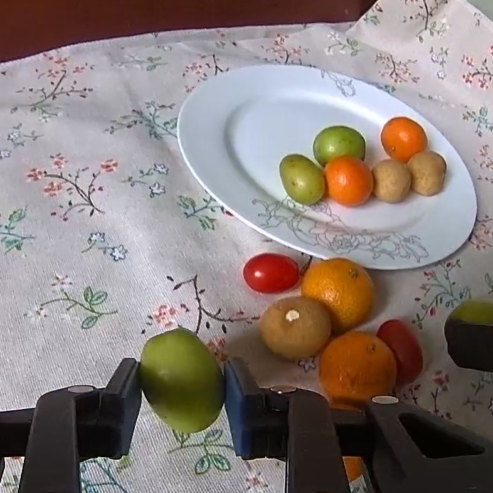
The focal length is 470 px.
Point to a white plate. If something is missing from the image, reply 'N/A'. x=229, y=136
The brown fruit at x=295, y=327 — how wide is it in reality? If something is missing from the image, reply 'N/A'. 0.030 m
